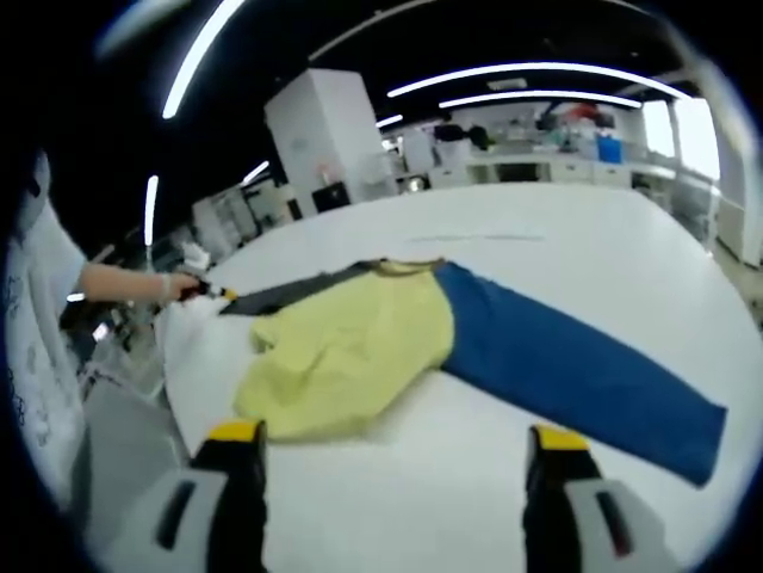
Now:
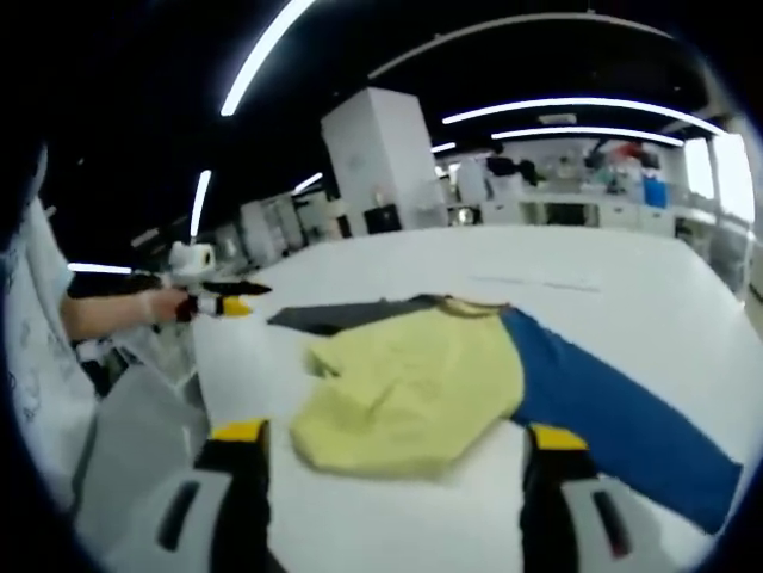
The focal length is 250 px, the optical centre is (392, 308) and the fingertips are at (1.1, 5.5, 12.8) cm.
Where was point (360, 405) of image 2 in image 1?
[293, 372]
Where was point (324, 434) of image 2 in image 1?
[263, 405]
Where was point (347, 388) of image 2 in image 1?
[281, 359]
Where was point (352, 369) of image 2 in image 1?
[285, 340]
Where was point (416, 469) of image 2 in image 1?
[344, 427]
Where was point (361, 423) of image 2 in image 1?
[296, 390]
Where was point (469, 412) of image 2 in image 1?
[396, 366]
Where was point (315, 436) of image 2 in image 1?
[256, 408]
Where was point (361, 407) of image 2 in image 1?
[294, 375]
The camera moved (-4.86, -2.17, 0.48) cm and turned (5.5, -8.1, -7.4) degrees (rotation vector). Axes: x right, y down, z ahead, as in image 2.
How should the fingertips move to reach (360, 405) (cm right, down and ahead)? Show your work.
In image 1: (293, 372)
Lens distortion: too large to triangulate
Estimated depth ~ 25.0 cm
Right of the camera ~ -3.4 cm
Down from the camera ~ 10.3 cm
Offset = (right, down, depth) - fingertips = (-3.4, 10.3, 25.0) - (1.1, 5.5, 12.8) = (-4.5, 4.8, 12.2) cm
Between the fingers? no
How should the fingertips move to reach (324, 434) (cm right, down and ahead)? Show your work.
In image 1: (263, 405)
Lens distortion: too large to triangulate
Estimated depth ~ 23.8 cm
Right of the camera ~ -7.3 cm
Down from the camera ~ 13.6 cm
Offset = (right, down, depth) - fingertips = (-7.3, 13.6, 23.8) - (1.1, 5.5, 12.8) = (-8.4, 8.1, 11.0) cm
Between the fingers? no
